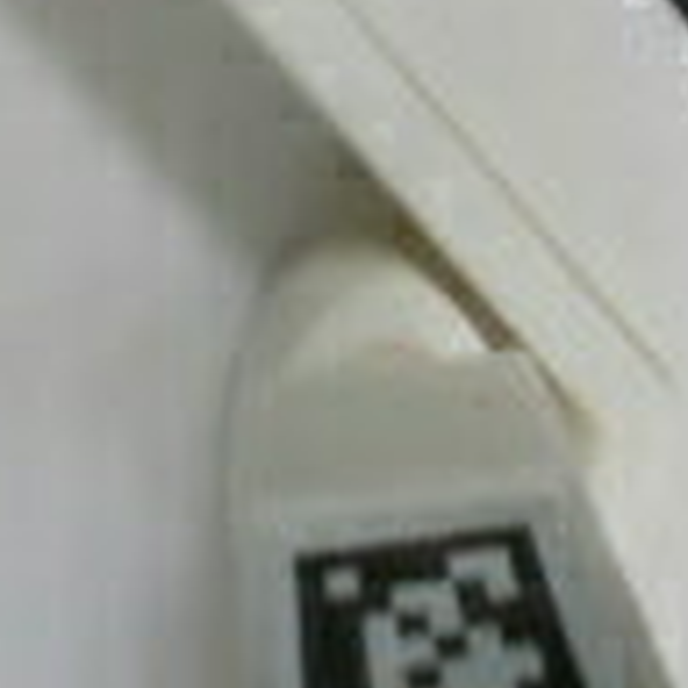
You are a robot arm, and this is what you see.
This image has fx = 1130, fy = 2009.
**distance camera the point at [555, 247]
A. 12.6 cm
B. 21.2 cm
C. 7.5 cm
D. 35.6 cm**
A. 12.6 cm

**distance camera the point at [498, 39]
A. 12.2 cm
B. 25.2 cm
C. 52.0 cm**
A. 12.2 cm

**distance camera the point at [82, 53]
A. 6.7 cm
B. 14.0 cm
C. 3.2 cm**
B. 14.0 cm

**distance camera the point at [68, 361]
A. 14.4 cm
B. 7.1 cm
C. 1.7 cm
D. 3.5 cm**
A. 14.4 cm

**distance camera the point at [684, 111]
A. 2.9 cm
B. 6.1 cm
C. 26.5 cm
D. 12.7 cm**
D. 12.7 cm

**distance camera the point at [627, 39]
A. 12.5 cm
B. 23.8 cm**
A. 12.5 cm

